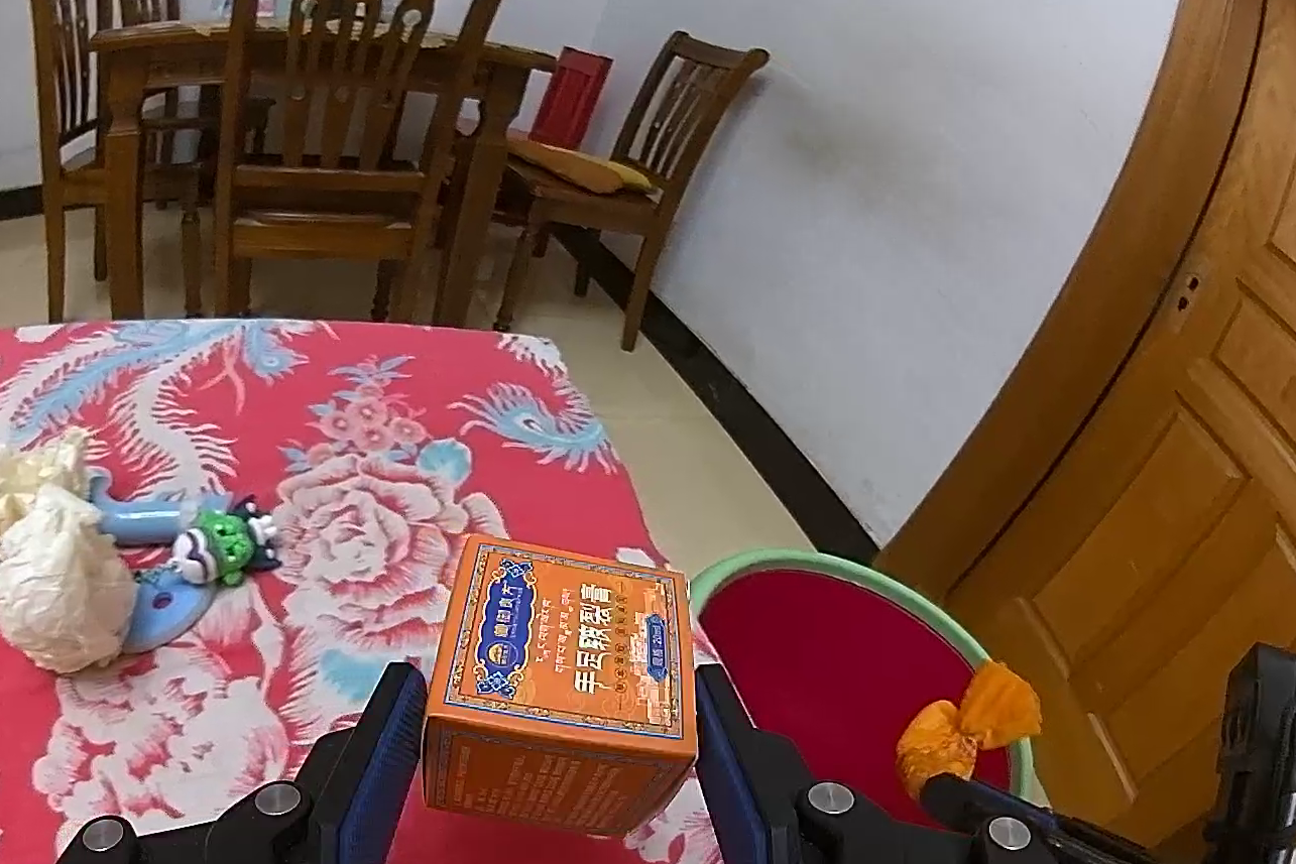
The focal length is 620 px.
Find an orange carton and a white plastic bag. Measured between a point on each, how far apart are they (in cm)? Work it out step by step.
Orange carton: pixel (561, 717), depth ≈ 10.0 cm
White plastic bag: pixel (62, 585), depth ≈ 13.7 cm
Difference in the image plane ≈ 14.5 cm
Depth difference = 13.7 - 10.0 = 3.7 cm
Straight-line distance = √(difference in the image plane² + depth difference²) = √(14.5² + 3.7²) = 15.0 cm
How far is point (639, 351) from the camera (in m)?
1.754
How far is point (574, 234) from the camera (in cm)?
211.2
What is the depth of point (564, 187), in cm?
133.6
